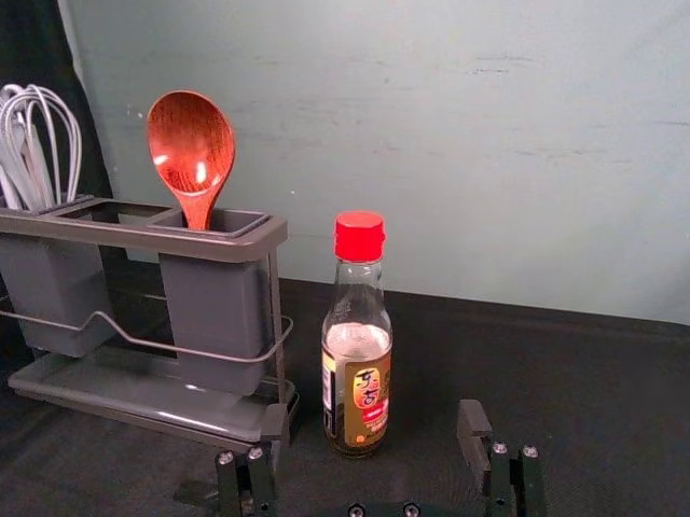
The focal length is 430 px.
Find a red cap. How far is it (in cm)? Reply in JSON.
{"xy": [360, 236], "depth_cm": 23.7}
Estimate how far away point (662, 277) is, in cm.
74.2
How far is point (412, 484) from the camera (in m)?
0.28
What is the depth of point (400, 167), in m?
0.78
